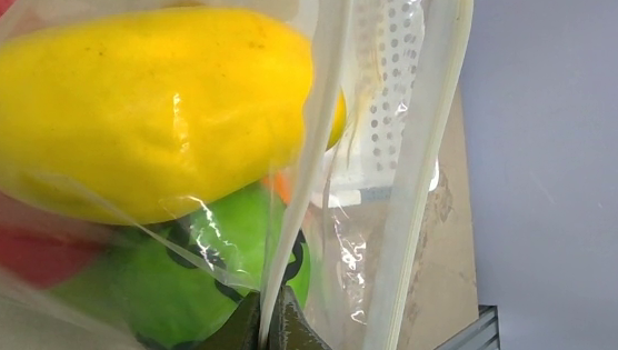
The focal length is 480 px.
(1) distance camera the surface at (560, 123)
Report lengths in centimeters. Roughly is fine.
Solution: Looks like 73 centimeters.
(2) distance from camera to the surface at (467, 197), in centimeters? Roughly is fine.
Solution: The surface at (467, 197) sits about 75 centimeters away.
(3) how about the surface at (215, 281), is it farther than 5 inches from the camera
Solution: yes
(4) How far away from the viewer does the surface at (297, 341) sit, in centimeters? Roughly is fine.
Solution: 9 centimeters from the camera.
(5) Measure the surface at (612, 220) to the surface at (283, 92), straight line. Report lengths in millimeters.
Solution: It comes to 690 millimeters.
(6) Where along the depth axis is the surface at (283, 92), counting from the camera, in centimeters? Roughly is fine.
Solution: Roughly 16 centimeters from the viewpoint.
